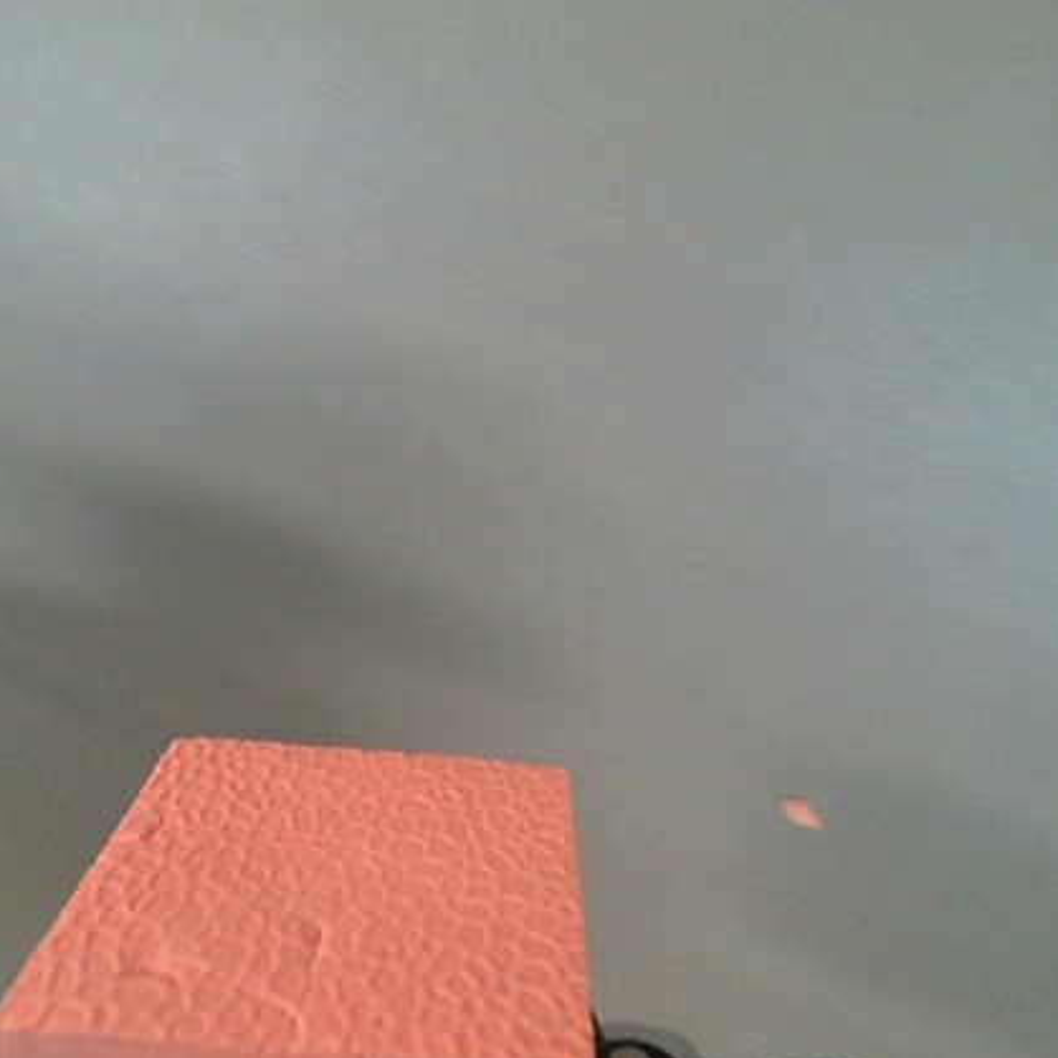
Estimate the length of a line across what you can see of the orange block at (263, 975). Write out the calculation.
Real size ≈ 6.4 cm
Edges: (18, 978), (585, 973)
Apparent size = √((585 − 18)² + (978 − 973)²) = 567 px
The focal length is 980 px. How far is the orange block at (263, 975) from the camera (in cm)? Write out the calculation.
Depth = focal length × real size ÷ apparent size = 980 × 6.4 ÷ 567 = 11.1 cm
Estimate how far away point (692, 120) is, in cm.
33.6
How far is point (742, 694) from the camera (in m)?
0.371
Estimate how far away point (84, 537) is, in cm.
42.6
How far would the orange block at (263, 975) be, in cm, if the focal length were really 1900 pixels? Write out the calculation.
Depth = focal length × real size ÷ apparent size = 1900 × 6.4 ÷ 567 = 21.4 cm
